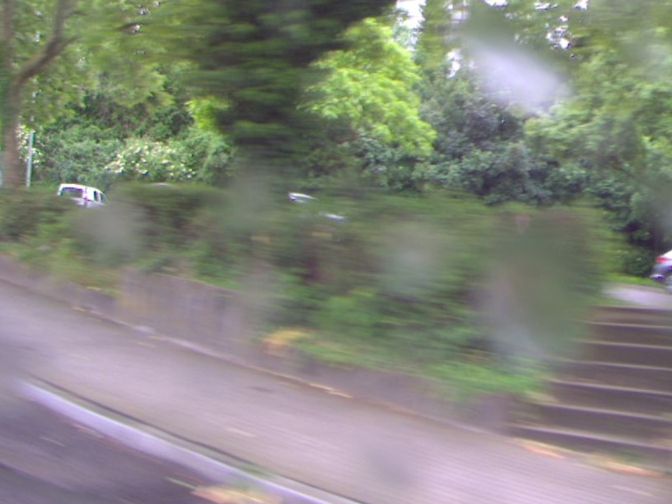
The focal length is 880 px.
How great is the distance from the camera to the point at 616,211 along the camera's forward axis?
4571 centimetres

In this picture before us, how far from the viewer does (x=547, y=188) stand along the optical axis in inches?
1842

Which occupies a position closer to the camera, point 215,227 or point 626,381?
point 626,381

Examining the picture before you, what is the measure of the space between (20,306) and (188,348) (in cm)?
355

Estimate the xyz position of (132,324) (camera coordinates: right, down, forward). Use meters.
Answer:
(-2.40, 0.84, 10.90)

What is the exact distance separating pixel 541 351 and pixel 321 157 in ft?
89.2

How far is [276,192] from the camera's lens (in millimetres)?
10581

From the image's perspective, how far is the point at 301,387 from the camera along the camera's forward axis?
816cm

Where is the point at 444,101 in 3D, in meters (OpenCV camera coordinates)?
(6.22, -8.28, 49.86)

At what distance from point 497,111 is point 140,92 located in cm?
2955

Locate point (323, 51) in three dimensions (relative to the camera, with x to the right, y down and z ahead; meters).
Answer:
(-0.13, -2.26, 10.37)

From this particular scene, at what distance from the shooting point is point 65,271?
43.2 feet

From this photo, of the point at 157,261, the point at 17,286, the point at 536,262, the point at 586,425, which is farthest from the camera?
the point at 17,286

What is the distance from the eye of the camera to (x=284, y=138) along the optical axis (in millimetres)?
10464

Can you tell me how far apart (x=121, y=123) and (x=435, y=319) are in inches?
2124

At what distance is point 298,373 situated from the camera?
848 centimetres

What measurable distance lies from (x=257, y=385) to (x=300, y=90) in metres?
3.53

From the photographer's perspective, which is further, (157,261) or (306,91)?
(157,261)

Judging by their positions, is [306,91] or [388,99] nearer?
[306,91]

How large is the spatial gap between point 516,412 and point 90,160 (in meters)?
49.9

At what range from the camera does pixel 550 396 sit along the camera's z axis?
732cm

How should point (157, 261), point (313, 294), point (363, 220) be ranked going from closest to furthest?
1. point (313, 294)
2. point (363, 220)
3. point (157, 261)

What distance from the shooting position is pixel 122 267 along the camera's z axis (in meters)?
12.9
